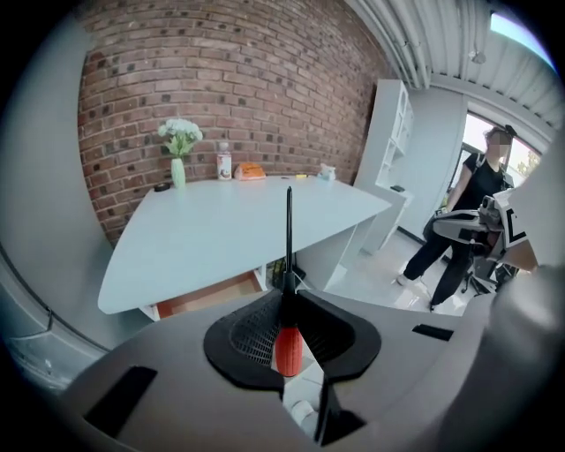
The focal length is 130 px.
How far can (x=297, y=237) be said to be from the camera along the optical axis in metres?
0.31

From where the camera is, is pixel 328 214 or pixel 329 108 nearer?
pixel 328 214

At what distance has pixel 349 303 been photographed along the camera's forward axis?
73 mm

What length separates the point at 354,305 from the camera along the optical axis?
70 mm

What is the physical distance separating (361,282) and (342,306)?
129.8cm

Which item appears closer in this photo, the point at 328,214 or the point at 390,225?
the point at 328,214

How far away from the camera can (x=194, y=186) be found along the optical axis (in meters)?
0.52

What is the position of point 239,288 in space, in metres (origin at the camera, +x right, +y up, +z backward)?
(-0.154, -0.208, -0.403)

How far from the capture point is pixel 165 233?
0.825 feet

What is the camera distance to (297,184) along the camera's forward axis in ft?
2.40

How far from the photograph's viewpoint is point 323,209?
0.47m

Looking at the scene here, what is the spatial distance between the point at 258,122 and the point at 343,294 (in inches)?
52.40

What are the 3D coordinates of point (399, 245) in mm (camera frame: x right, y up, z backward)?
(1709, -316, -1661)

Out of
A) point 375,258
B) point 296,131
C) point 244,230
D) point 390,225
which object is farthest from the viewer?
point 375,258

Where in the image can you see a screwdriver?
(289, 234)

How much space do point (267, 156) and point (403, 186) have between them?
7.537ft

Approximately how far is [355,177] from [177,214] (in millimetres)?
1758

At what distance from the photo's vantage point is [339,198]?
621 mm
